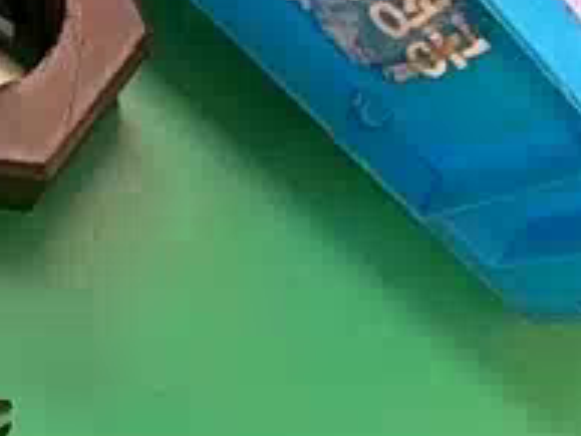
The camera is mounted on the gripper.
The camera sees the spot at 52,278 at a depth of 0.202 m.
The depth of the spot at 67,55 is 0.166 m.
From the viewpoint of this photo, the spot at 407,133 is 0.249 m away.
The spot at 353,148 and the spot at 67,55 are 0.112 m apart.
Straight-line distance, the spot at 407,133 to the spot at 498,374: 0.111 m.
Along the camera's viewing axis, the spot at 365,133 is 0.245 m out.
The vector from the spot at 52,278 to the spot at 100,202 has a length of 0.028 m.
